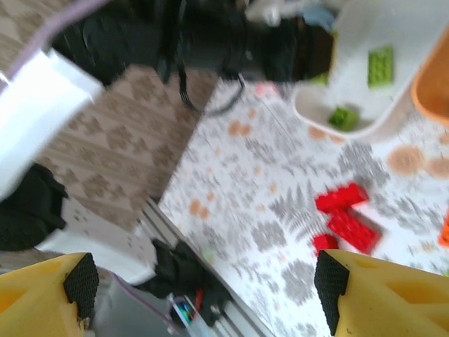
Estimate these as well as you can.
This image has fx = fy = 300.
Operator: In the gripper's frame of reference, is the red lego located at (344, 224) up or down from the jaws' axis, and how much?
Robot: It's 19.2 centimeters down in the gripper's frame.
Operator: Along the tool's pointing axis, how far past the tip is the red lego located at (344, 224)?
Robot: 25.6 centimeters along the approach axis.
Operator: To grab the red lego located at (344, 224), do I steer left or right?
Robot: Easy: right.
